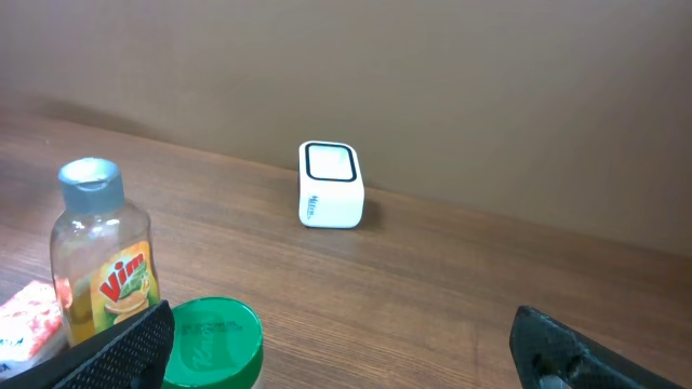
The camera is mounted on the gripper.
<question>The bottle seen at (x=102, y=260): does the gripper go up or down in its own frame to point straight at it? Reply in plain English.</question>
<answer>Move down.</answer>
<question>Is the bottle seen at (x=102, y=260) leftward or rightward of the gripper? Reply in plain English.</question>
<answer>Left!</answer>
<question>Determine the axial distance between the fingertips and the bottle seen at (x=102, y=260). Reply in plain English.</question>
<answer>Close to 0.105 metres.</answer>
